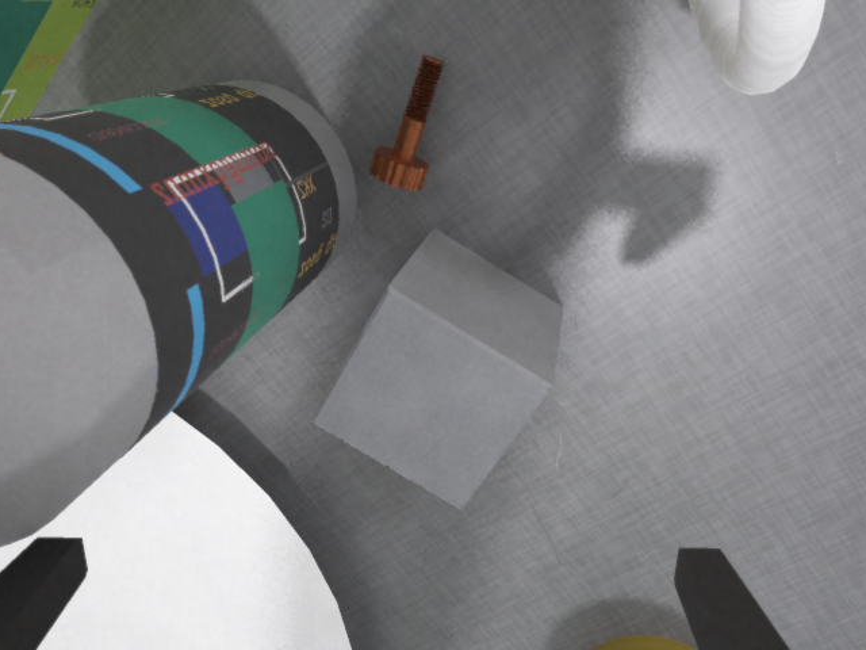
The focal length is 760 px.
Prompt: For the plate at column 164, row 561, what's the left/right correction for the gripper? No need to be exact.
Response: 9 centimetres to the left

Prompt: From the tips of the fingers, how far forward along the approach axis is the plate? No need to be exact.
Response: 12 centimetres

Prompt: left or right to line up w/ the bottle at column 94, row 287?
Response: left

Prompt: Operator check: the surface at column 539, row 221 left or right of TCP?
Response: right

Prompt: How does the arm need to move the fingertips, in the gripper frame, to reach the block? No need to be exact.
Response: 1 centimetre to the right, then 0 centimetres up, then 6 centimetres forward

Prompt: Which way to the surface at column 310, row 558 from the tool tip, left or right?
Response: left

Prompt: is it lined up with the bolt within 2 centimetres or not
Write 1 for yes and 0 for no.
Response: 0

